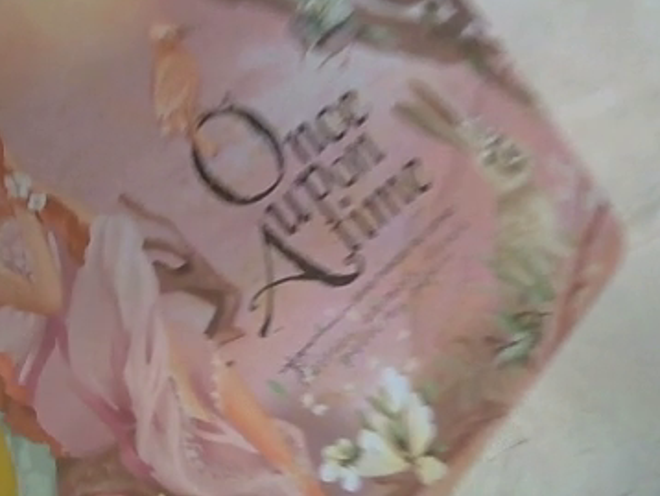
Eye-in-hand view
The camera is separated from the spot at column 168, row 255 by 17.9 centimeters.
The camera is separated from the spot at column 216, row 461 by 17.5 centimeters.
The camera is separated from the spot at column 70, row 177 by 17.2 centimeters.
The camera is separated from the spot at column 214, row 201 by 18.8 centimeters.
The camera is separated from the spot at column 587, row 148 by 38.7 centimeters.
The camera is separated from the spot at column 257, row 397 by 18.3 centimeters.
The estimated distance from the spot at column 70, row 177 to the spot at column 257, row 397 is 6.9 centimeters.
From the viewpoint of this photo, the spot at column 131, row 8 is 18.9 centimeters away.
